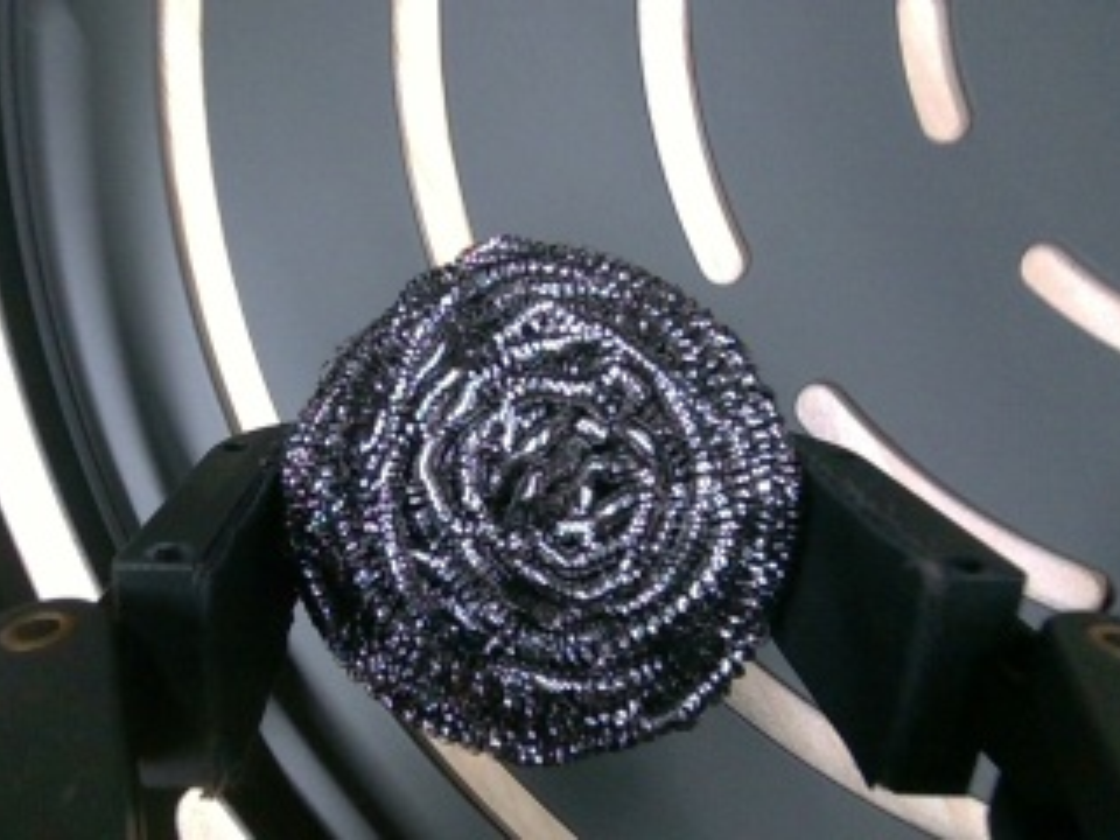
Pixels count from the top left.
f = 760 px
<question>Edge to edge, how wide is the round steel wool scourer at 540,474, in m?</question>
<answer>0.053</answer>
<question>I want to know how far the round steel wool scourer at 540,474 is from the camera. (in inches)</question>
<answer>3.1</answer>
